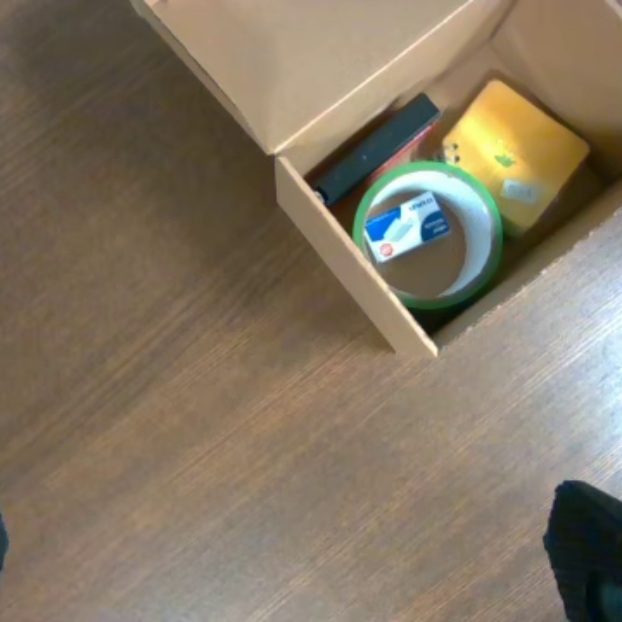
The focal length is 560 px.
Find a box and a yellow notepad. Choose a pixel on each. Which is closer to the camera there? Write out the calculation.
Box: pixel (306, 63), depth ~ 29.7 cm
Yellow notepad: pixel (510, 145), depth ~ 36.8 cm
Comparison: 29.7 < 36.8
Closer to the camera: box
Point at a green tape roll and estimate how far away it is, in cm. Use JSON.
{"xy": [463, 197], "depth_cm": 34.9}
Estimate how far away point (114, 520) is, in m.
0.381
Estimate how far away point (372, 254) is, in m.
0.372
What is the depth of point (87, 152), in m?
0.394
